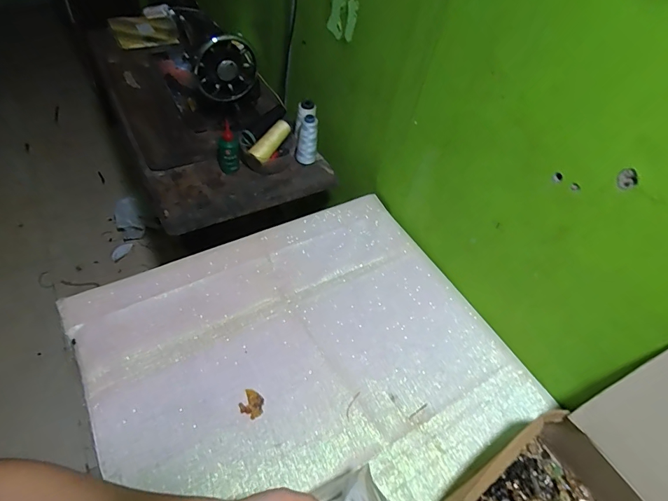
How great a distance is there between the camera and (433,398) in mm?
604

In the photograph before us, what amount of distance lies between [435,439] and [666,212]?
0.40 metres

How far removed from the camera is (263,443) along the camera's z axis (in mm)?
537

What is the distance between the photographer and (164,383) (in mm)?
569

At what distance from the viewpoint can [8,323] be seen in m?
1.28

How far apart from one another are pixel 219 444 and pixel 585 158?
583 mm

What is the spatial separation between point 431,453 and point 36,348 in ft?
4.27

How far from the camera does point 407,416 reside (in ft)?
1.91

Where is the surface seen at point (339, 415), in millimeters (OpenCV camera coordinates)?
(7, 237, 574)

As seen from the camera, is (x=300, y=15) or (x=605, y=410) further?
(x=300, y=15)

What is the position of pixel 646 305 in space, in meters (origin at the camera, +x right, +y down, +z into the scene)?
(0.353, 0.061, 0.461)

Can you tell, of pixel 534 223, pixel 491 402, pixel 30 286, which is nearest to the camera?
pixel 534 223

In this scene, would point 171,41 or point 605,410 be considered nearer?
point 605,410

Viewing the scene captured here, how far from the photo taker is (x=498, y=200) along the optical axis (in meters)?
0.59

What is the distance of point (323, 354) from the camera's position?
62.7cm

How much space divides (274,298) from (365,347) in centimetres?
17.3

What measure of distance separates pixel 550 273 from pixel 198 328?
52.9 cm

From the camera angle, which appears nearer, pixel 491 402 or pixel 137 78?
pixel 491 402

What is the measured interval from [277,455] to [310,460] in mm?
44

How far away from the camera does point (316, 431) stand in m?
0.56

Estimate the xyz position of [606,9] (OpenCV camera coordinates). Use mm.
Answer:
(277, -245, 403)

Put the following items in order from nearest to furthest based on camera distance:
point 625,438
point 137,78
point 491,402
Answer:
point 625,438
point 491,402
point 137,78

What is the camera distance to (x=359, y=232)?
77.9 centimetres
